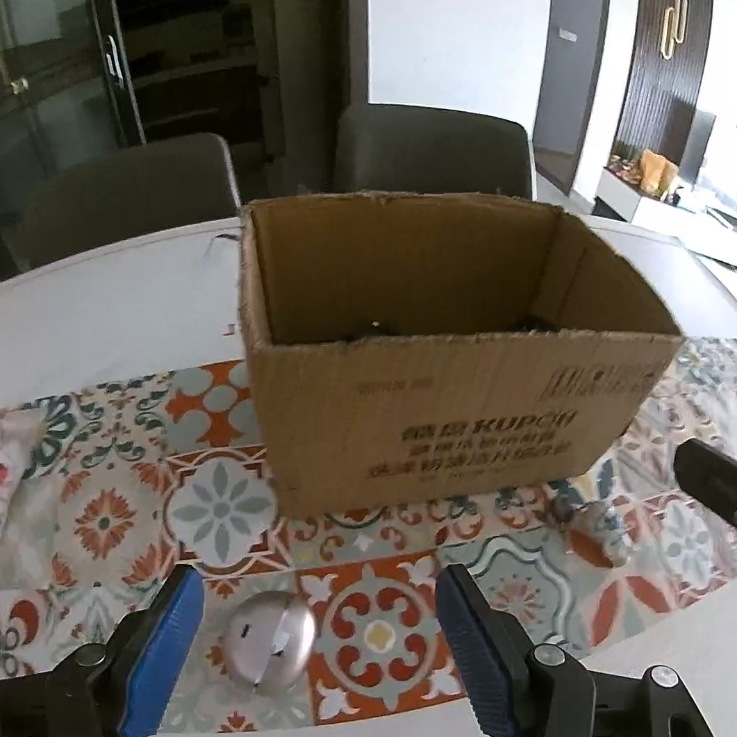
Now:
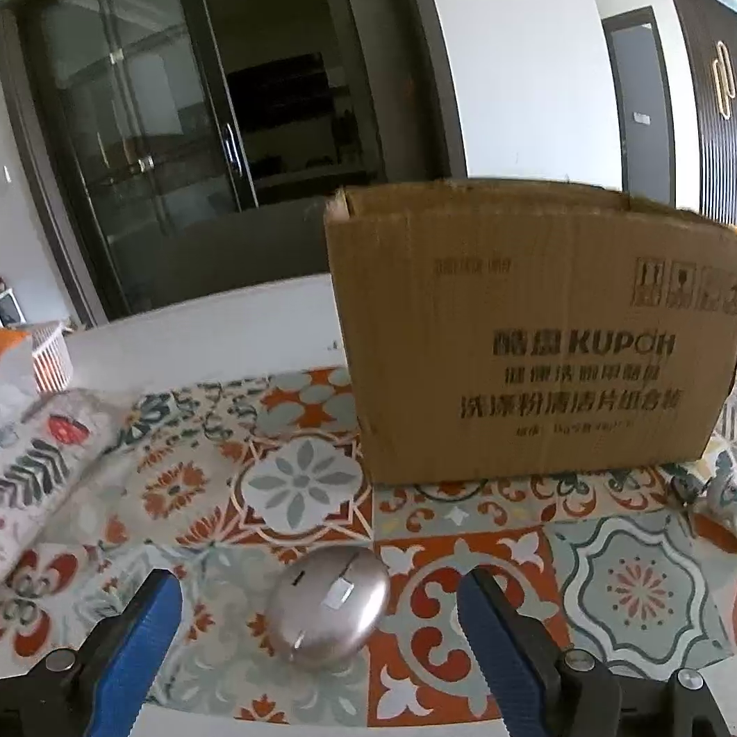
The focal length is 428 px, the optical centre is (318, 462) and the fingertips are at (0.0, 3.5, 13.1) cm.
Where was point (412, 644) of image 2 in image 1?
[338, 660]
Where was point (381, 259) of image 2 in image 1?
[304, 386]
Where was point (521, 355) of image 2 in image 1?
[428, 438]
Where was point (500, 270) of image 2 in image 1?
[419, 387]
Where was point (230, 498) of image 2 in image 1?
[161, 532]
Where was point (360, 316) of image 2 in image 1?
[279, 422]
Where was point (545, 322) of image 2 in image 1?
[455, 417]
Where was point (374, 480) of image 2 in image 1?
[289, 513]
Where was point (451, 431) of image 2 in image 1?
[358, 481]
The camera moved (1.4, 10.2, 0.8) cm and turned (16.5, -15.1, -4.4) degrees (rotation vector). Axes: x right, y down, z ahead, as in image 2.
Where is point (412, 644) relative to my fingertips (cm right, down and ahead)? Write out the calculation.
Same point in image 1: (338, 660)
Lens distortion: large, but it mostly cancels out here
With the camera's turn undone = (338, 660) rotated by (-16.5, 15.1, 4.4) degrees = (448, 861)
Shift in y = 861 − 644 = 217 px
Pixels from centre = 861 − 462 = 399 px
Depth = (focal length × move down − pixels from centre × move ahead) ÷ shift = (428 × 10.2 − 399 × 0.8) ÷ 217 = (4365.6 − 319.2) ÷ 217 = 4046.4 ÷ 217 = 18.6 cm
Right of the camera ≈ 4.5 cm
Down from the camera ≈ 8.6 cm
Offset = (right, down, depth) − fingertips = (4.5, 8.6, 18.6) − (0.0, 3.5, 13.1) = (4.5, 5.1, 5.5) cm
Between the fingers? no
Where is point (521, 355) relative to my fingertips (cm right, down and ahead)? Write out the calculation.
Same point in image 1: (428, 438)
Lens distortion: large, but it mostly cancels out here
With the camera's turn undone = (428, 438) rotated by (-16.5, 15.1, 4.4) degrees = (563, 583)
Shift in y = 583 − 355 = 228 px
Pixels from centre = 583 − 462 = 121 px
Depth = (focal length × move down − pixels from centre × move ahead) ÷ shift = (428 × 10.2 − 121 × 0.8) ÷ 228 = (4365.6 − 96.8) ÷ 228 = 4268.8 ÷ 228 = 18.7 cm
Right of the camera ≈ 9.8 cm
Down from the camera ≈ -5.2 cm
Offset = (right, down, depth) − fingertips = (9.8, -5.2, 18.7) − (0.0, 3.5, 13.1) = (9.8, -8.7, 5.6) cm
Between the fingers? no
